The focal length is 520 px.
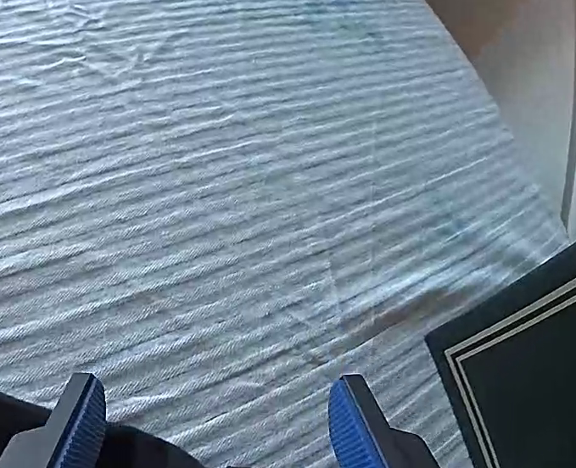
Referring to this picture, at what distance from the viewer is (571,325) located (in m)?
0.185

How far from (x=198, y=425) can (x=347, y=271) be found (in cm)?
10.4

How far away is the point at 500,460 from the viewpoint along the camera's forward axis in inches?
8.53

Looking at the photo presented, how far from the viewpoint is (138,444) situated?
0.542ft

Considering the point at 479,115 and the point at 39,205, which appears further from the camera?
the point at 479,115

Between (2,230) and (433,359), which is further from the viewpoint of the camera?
(433,359)

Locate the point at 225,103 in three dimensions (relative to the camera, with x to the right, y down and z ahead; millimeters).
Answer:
(-33, -70, 276)

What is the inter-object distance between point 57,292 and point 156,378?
52 millimetres

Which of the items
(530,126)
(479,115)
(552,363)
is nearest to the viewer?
(552,363)

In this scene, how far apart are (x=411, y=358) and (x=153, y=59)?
207 millimetres

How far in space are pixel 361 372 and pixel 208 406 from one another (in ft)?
0.240

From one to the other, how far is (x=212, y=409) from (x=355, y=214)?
0.419ft

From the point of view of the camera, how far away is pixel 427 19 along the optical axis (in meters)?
0.422

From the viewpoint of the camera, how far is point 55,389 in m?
0.173

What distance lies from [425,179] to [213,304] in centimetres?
16.1

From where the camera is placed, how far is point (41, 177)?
0.212 m

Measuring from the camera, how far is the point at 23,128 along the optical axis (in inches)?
8.67

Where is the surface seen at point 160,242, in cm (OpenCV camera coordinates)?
(-5.5, 0.4, 22.1)

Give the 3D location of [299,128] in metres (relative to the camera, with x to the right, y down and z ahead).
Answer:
(0.007, -0.058, 0.288)

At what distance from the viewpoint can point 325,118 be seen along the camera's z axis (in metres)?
0.301

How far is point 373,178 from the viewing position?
0.958 ft

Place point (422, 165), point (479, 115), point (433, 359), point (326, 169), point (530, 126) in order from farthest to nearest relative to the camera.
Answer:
1. point (530, 126)
2. point (479, 115)
3. point (422, 165)
4. point (326, 169)
5. point (433, 359)

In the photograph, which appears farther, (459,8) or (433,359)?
(459,8)
